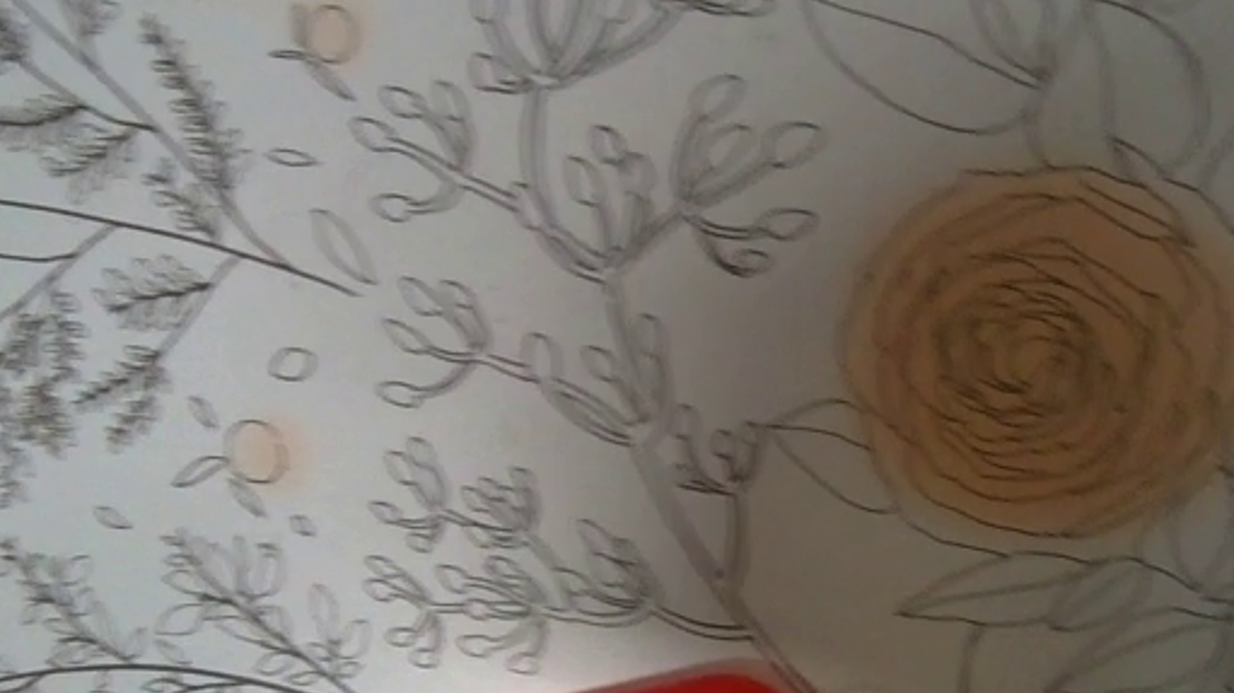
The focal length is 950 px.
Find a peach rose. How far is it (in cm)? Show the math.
Pixel: (1044, 348)
Edge pixels: (857, 286), (1228, 410)
Apparent size = sqrt((1228 - 857)^2 + (410 - 286)^2) = 391 px
True size ≈ 3.8 cm
Distance = focal length * true size / apparent size = 950 * 3.8 / 391 = 9.2 cm
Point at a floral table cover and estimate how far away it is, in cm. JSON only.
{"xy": [561, 167], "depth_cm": 10.9}
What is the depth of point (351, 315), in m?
0.119
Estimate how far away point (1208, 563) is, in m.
0.095
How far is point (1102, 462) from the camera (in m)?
0.096
